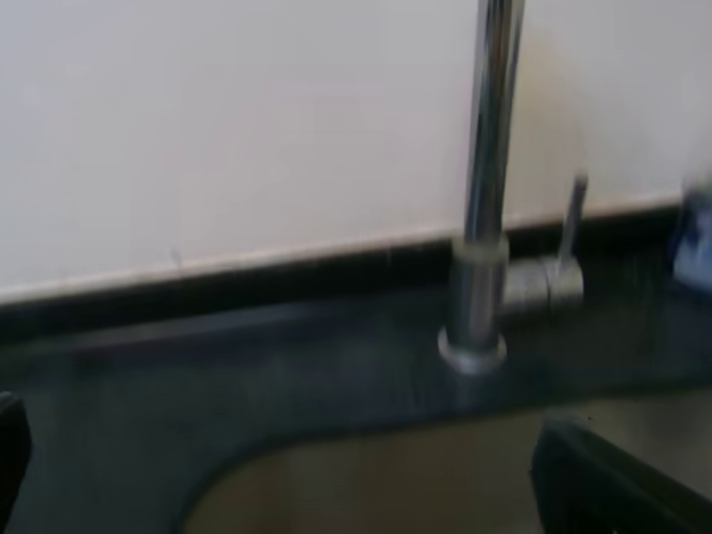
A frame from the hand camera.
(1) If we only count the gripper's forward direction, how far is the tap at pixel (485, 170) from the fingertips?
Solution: The tap at pixel (485, 170) is 23.1 cm ahead.
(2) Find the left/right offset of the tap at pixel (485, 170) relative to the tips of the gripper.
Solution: Approximately 11.8 cm to the right.
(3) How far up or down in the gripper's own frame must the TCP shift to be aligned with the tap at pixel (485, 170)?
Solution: It's 2.8 cm down.
